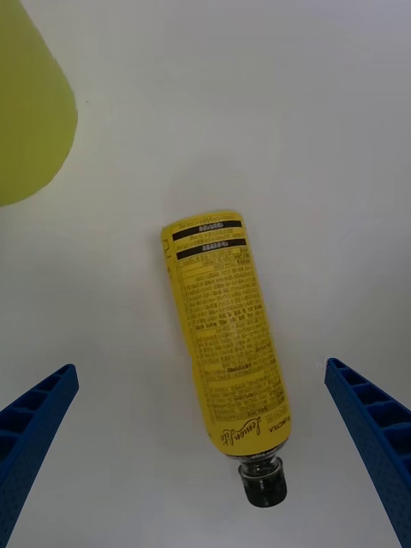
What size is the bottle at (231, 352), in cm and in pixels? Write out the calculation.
True span ≈ 20.4 cm
Edges: (197, 216), (270, 507)
Apparent span = sqrt((270 - 197)^2 + (507 - 216)^2) = 300 px
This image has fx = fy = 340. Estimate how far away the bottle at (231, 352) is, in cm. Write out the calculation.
Depth = focal length * true span / apparent span = 340 * 20.4 / 300 = 23.1 cm
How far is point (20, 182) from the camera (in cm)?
27.1
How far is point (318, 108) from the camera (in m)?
0.276
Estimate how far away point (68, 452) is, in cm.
28.6
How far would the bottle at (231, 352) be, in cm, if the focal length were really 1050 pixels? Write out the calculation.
Depth = focal length * true span / apparent span = 1050 * 20.4 / 300 = 71.4 cm
